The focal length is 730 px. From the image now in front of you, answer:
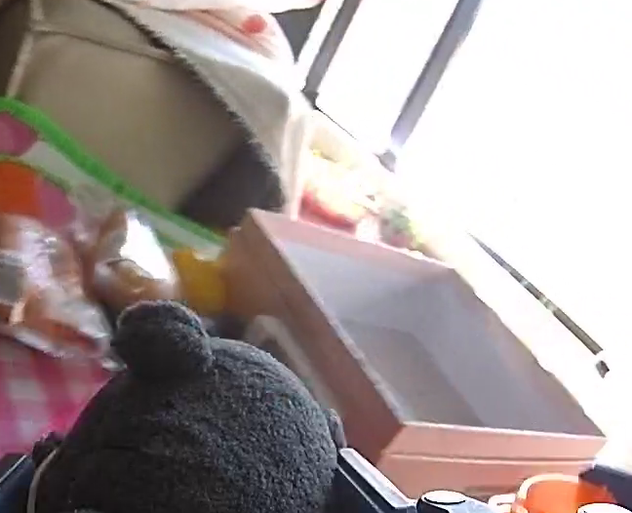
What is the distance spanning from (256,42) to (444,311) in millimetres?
295

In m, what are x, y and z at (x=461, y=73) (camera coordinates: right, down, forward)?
(0.618, -0.747, 2.916)

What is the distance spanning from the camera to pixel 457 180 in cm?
288.6

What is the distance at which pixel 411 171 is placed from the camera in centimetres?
304.0

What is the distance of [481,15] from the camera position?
283.0 cm

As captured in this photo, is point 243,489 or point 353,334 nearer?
point 243,489

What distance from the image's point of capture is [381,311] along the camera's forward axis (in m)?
0.55

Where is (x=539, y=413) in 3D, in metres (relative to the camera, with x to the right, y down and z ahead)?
(0.154, 0.102, 0.470)

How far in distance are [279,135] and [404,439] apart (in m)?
0.29

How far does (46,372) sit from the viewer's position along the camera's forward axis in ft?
1.07

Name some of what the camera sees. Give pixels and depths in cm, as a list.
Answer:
- dark plush toy (203,484): 10.9 cm

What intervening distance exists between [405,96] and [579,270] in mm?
1096

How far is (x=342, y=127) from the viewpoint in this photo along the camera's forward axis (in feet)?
11.04

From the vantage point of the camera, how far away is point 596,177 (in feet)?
8.01

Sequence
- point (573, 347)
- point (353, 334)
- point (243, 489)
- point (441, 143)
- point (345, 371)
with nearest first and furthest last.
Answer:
point (243, 489)
point (345, 371)
point (353, 334)
point (573, 347)
point (441, 143)

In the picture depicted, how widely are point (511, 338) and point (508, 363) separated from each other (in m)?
0.02

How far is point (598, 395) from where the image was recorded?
5.893 feet

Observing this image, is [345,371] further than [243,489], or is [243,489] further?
[345,371]
